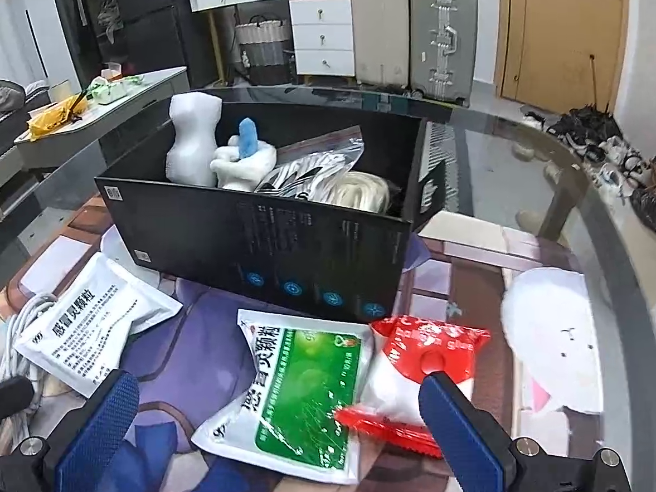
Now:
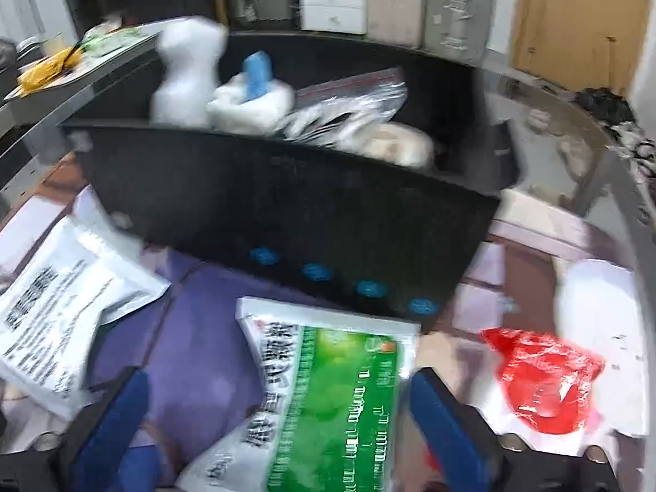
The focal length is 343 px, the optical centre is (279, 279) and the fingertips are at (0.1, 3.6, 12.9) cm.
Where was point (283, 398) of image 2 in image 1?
[268, 376]
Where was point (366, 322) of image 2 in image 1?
[334, 325]
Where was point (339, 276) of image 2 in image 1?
[310, 290]
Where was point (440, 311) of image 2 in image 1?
[387, 313]
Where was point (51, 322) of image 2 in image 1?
[90, 331]
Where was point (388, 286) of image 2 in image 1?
[346, 296]
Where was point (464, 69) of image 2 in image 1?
[413, 122]
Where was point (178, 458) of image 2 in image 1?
[191, 430]
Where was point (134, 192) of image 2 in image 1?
[152, 234]
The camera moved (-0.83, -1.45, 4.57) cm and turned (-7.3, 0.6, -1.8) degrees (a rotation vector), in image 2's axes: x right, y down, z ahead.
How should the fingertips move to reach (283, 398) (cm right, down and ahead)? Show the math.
Same point in image 1: (268, 376)
Lens distortion: small
Without the rotation = (268, 376) rotated by (7.3, -0.6, 1.8) degrees = (262, 330)
Parallax in y = 330 - 398 = -68 px
Pixels from centre = 330 - 279 = 51 px
Depth = (focal length * move down - pixels from centre * move ahead) / parallax = (343 * (-1.45) - 51 * 4.57) / (-68) = (-497.35 - 233.07) / (-68) = -730.42 / (-68) = 10.7 cm
Right of the camera ≈ 0.1 cm
Down from the camera ≈ 3.9 cm
Offset = (right, down, depth) - fingertips = (0.1, 3.9, 10.7) - (0.1, 3.6, 12.9) = (0.0, 0.3, -2.2) cm
Would the fingertips close on that exact spot? yes
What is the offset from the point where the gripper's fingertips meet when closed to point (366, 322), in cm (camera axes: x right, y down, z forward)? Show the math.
Same point in image 1: (334, 325)
Lens distortion: small
Without the rotation = (334, 325) rotated by (7.3, -0.6, 1.8) degrees = (329, 283)
Parallax in y = 283 - 322 = -39 px
Pixels from centre = 283 - 279 = 4 px
Depth = (focal length * move down - pixels from centre * move ahead) / parallax = (343 * (-1.45) - 4 * 4.57) / (-39) = (-497.35 - 18.28) / (-39) = -515.63 / (-39) = 13.2 cm
Right of the camera ≈ 3.5 cm
Down from the camera ≈ 1.7 cm
Offset = (right, down, depth) - fingertips = (3.5, 1.7, 13.2) - (0.1, 3.6, 12.9) = (3.4, -1.9, 0.3) cm
Would the fingertips close on that exact spot? no
